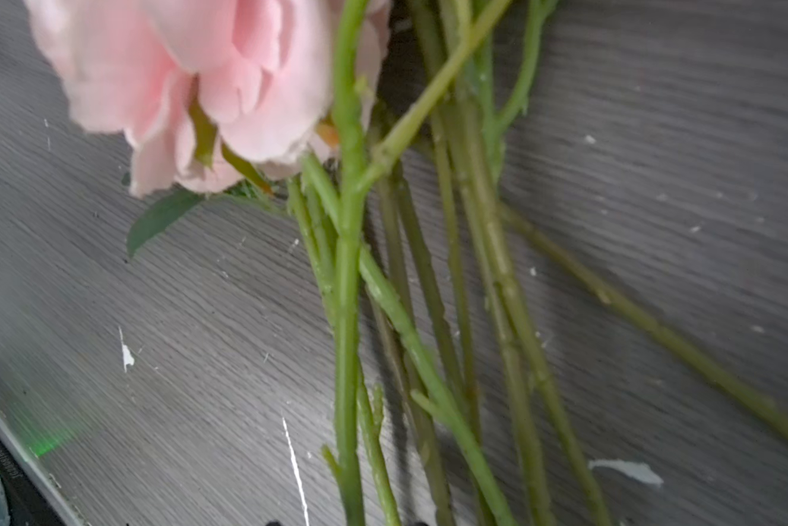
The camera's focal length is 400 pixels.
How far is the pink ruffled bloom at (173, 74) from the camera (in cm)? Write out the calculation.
Physical size ≈ 4.4 cm
Opposite edges: (57, 74), (331, 74)
Apparent size = 331 − 57 = 274 px
Depth = focal length × physical size / apparent size = 400 × 4.4 / 274 = 6.4 cm
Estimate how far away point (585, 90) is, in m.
0.103
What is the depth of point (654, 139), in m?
0.097
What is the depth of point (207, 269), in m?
0.169
